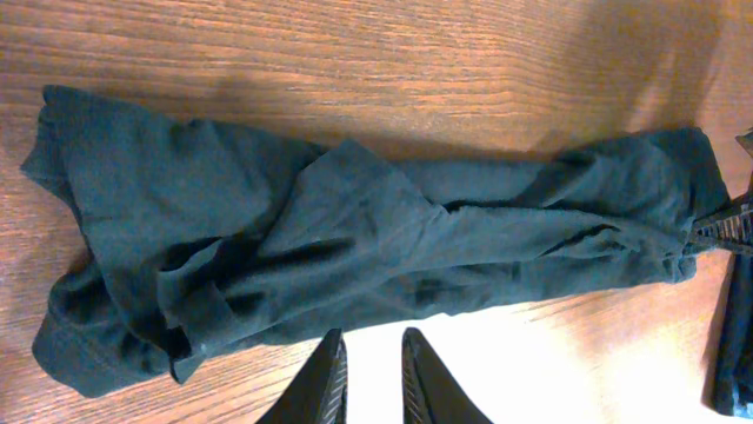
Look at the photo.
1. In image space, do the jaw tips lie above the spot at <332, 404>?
Yep.
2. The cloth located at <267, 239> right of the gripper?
Nope
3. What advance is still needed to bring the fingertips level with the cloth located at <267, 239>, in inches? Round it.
Roughly 4 in ahead of the tips.
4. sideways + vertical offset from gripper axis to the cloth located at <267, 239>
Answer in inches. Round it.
Move the gripper 2 in left and 1 in down.
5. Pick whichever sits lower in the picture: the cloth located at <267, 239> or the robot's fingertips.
The robot's fingertips are lower in the picture.
